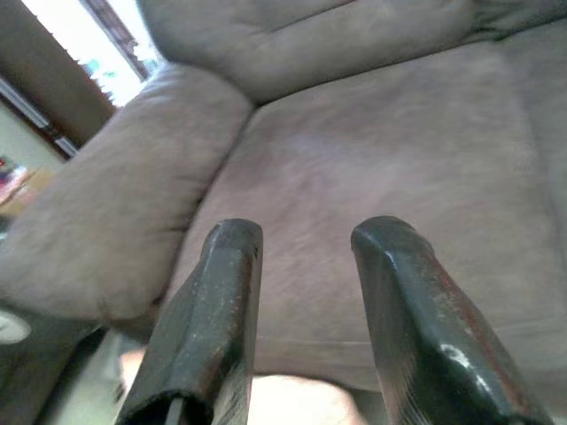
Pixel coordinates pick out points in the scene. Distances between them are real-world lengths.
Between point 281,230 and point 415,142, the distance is 9 inches.
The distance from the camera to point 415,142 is 19 inches.
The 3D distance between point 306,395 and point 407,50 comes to 24 inches.
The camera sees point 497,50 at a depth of 23 inches.
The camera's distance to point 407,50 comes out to 26 inches.
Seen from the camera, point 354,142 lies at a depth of 21 inches.
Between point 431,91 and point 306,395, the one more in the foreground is point 306,395.
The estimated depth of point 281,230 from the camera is 19 inches.
